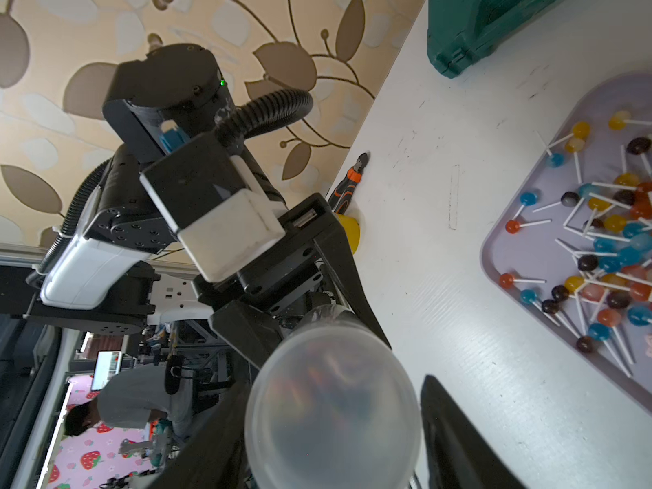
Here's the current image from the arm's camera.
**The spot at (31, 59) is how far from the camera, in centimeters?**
Looks like 46.8 centimeters.

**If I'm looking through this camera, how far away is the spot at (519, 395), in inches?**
Around 11.4 inches.

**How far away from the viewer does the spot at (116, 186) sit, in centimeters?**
The spot at (116, 186) sits about 22.1 centimeters away.

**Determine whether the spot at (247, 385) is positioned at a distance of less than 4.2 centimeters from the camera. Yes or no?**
No

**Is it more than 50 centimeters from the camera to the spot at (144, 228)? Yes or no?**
No

